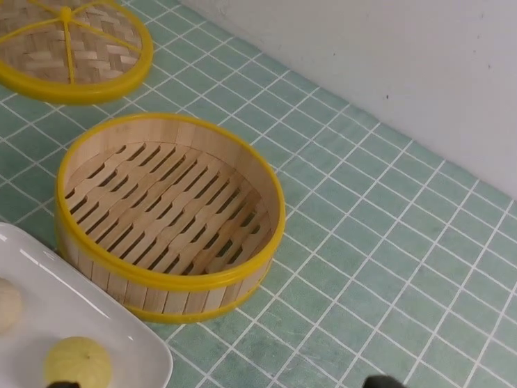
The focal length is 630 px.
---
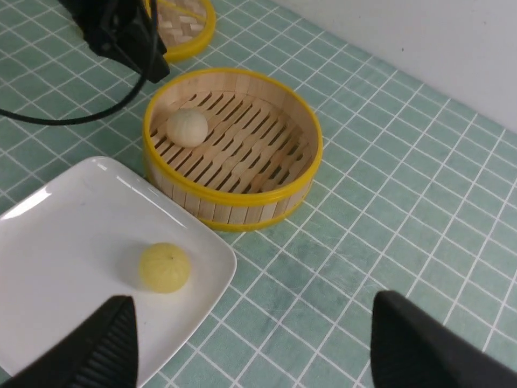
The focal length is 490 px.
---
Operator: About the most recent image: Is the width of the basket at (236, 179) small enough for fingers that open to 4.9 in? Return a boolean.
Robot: false
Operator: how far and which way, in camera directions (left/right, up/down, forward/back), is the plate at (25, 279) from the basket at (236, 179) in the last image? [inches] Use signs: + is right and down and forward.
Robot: (-8.6, 4.2, -3.7)
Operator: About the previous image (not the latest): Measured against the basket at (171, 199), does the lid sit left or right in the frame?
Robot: left
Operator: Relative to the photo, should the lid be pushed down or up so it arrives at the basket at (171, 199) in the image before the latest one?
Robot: down
